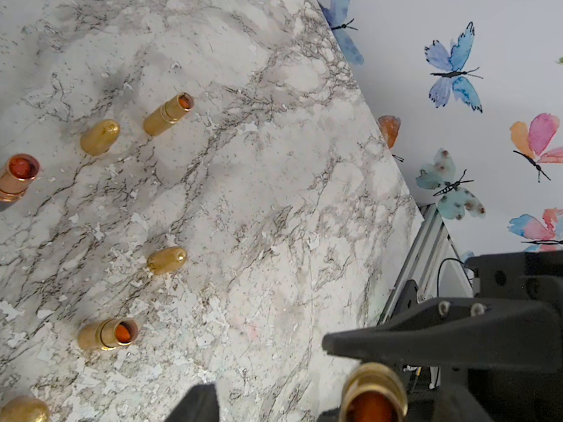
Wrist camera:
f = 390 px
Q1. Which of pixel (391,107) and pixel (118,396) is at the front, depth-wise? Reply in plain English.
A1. Pixel (118,396) is in front.

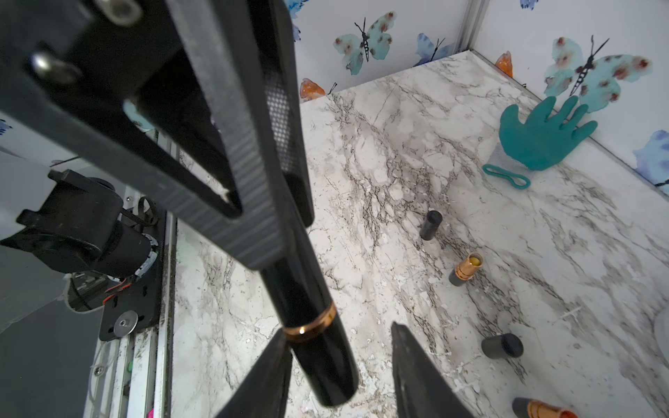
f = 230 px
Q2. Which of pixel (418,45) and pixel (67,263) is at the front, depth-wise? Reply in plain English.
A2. Pixel (67,263) is in front.

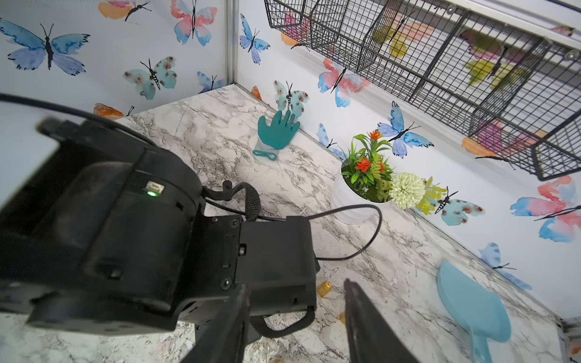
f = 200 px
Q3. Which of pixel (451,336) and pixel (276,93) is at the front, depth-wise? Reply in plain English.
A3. Pixel (451,336) is in front.

